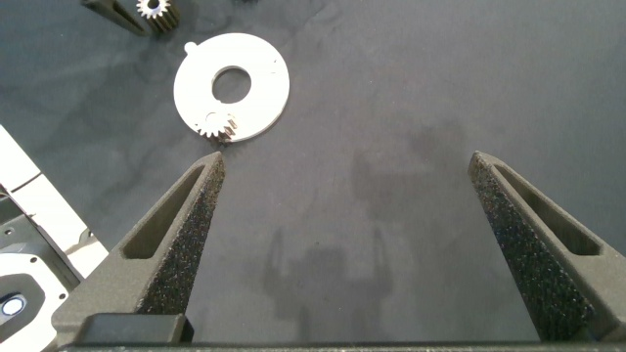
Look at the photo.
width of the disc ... 13.7 centimetres
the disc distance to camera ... 38.2 centimetres
